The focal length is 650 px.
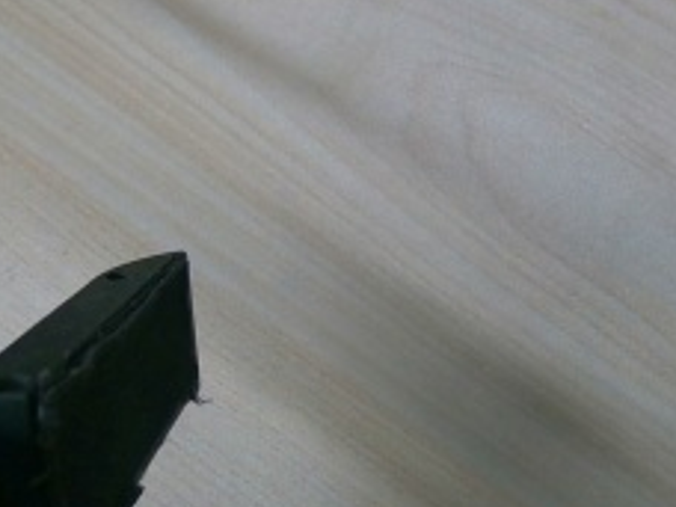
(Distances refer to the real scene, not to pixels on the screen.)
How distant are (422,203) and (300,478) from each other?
6.6 cm

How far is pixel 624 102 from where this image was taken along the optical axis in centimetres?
14.6

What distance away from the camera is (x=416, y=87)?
0.153 metres

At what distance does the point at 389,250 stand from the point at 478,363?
3.2 cm

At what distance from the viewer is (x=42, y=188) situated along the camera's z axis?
0.524 ft

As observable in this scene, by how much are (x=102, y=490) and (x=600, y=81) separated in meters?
0.133

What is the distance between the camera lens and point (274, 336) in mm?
147

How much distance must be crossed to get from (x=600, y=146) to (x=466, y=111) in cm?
3.2

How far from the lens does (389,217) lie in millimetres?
148

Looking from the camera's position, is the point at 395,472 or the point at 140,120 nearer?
the point at 395,472

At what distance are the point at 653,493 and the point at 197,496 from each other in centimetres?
9.7

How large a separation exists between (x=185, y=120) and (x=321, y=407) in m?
0.075

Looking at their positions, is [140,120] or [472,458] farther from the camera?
[140,120]

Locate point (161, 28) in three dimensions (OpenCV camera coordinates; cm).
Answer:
(-4.3, -5.6, 16.4)

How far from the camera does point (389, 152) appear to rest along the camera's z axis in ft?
0.494

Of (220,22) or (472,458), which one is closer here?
(472,458)

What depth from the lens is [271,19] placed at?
0.526 feet

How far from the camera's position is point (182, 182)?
156mm

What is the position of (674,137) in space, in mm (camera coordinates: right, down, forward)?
(79, -27, 143)

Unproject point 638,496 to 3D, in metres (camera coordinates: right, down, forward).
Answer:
(0.064, 0.052, 0.130)

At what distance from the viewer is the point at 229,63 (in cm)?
16.0
